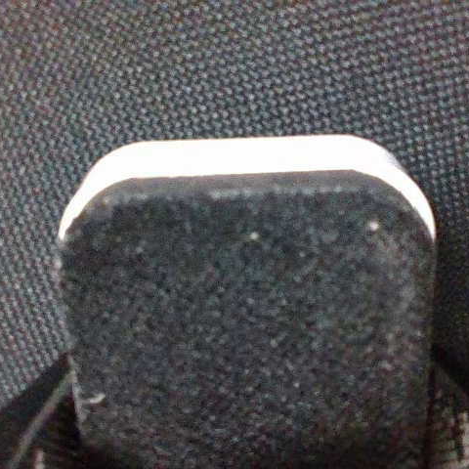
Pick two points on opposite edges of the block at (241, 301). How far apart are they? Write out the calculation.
Actual size ≈ 5.5 cm
Edge pixels: (63, 301), (431, 301)
Size in pixels = 431 − 63 = 368 px
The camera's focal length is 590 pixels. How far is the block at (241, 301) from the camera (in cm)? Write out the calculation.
Distance = focal length × actual size ÷ size in pixels = 590 × 5.5 ÷ 368 = 8.8 cm
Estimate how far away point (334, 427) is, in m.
0.09
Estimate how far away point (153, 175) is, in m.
0.09
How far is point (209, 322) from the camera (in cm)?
8.9
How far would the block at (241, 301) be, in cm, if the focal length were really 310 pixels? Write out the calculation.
Distance = focal length × actual size ÷ size in pixels = 310 × 5.5 ÷ 368 = 4.6 cm
